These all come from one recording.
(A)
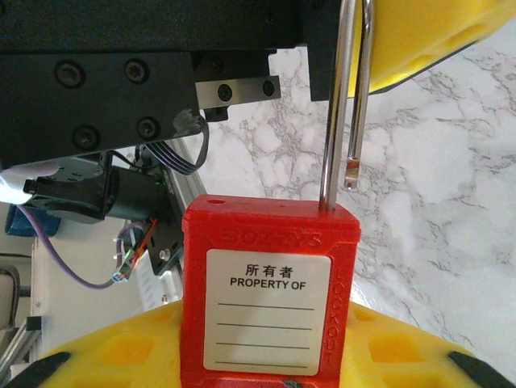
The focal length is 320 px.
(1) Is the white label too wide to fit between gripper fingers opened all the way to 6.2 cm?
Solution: No.
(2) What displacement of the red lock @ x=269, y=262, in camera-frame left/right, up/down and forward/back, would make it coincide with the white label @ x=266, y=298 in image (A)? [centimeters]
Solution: Left by 0.1 cm; down by 0.8 cm; forward by 0.1 cm.
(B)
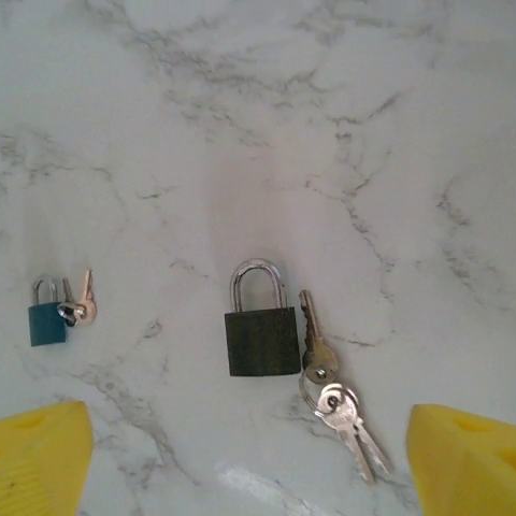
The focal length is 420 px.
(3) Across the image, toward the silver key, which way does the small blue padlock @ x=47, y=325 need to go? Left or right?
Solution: Right.
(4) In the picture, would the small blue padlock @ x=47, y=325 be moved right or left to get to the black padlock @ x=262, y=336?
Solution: Right.
